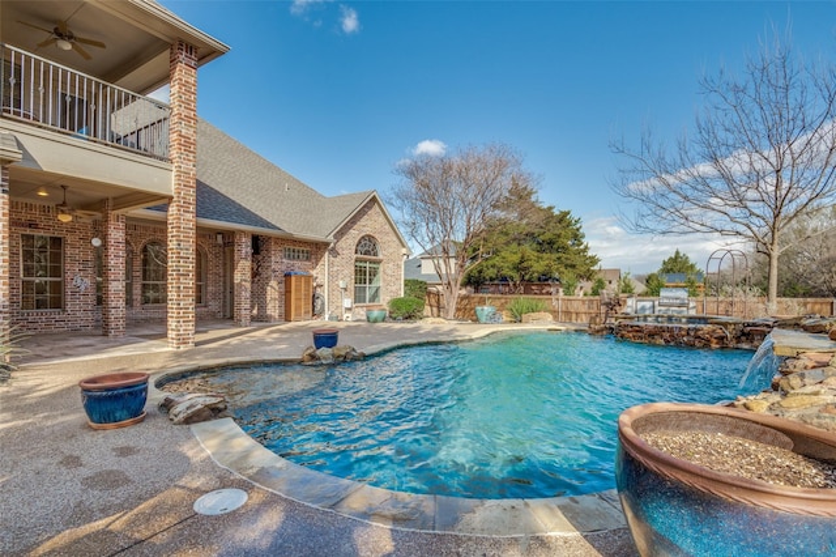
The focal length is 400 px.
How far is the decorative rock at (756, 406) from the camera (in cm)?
370.8
